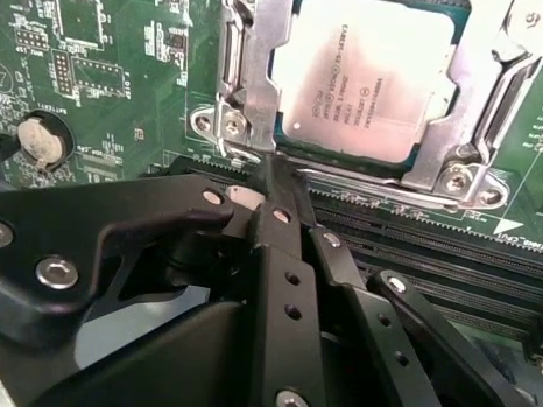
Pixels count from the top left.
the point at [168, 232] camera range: 4.1 in
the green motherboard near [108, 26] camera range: 5.8 in
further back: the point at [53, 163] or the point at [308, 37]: the point at [53, 163]
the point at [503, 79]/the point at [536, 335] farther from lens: the point at [536, 335]
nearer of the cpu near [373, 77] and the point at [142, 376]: the point at [142, 376]
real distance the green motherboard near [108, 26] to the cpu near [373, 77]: 3.4 in
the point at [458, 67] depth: 4.7 in
